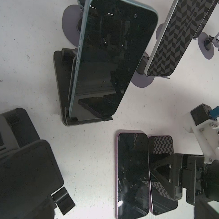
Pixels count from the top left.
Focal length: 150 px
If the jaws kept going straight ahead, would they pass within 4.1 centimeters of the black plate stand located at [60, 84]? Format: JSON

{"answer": false}

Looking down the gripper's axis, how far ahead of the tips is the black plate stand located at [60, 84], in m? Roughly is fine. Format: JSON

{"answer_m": 0.18}

